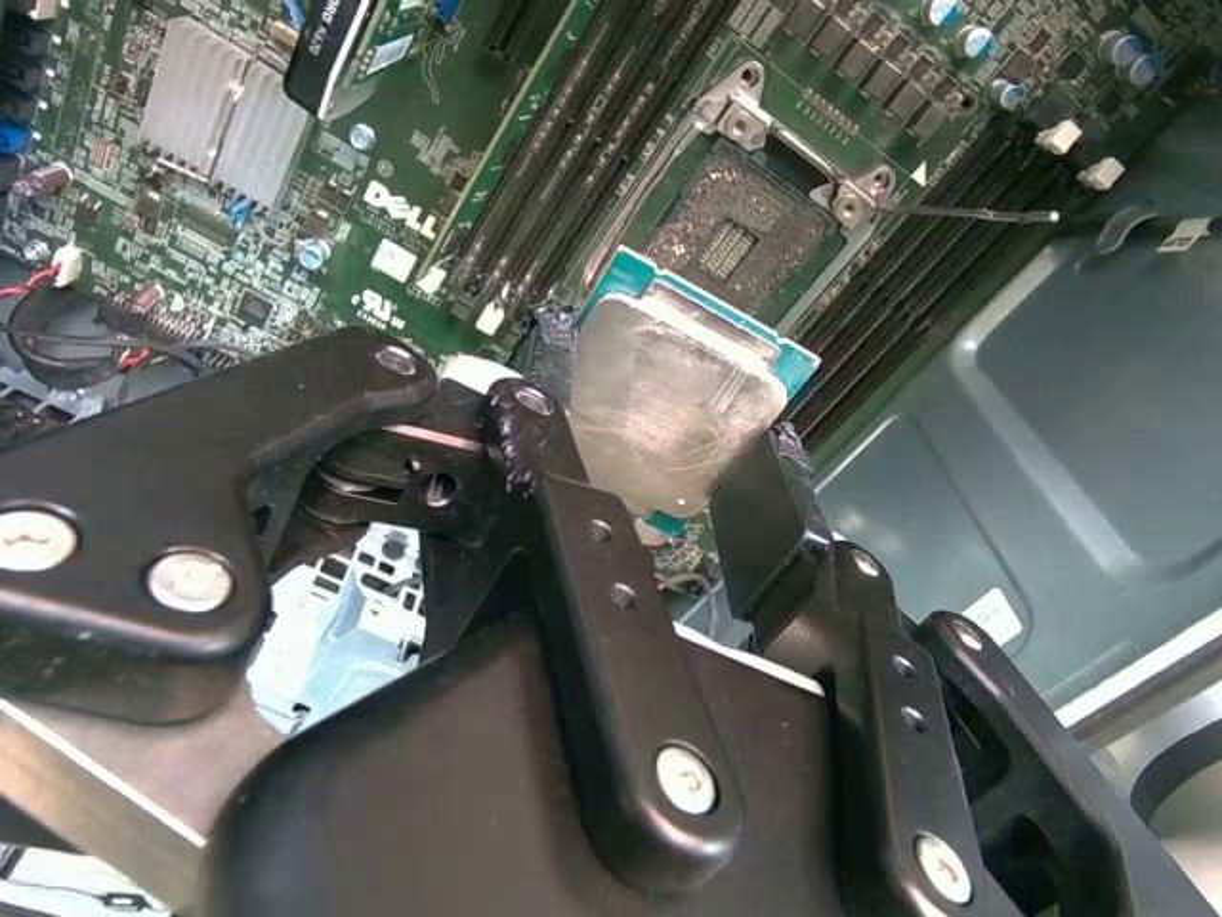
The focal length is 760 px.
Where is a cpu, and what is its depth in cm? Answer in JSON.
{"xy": [669, 392], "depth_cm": 14.3}
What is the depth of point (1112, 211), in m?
0.242
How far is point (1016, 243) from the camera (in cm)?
25.9
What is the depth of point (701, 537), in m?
0.337
